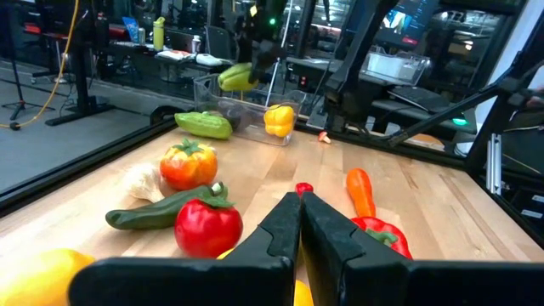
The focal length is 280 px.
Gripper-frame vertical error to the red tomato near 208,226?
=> Go 10.7 cm down.
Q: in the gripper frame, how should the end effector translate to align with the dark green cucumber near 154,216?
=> About 15.1 cm left and 11.9 cm down.
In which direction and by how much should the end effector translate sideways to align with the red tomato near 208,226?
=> Maybe 7.8 cm left.
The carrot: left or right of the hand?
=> Right, that's it.
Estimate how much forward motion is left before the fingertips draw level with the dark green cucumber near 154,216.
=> Still 17.8 cm.
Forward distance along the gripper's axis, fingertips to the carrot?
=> Approx. 33.6 cm.
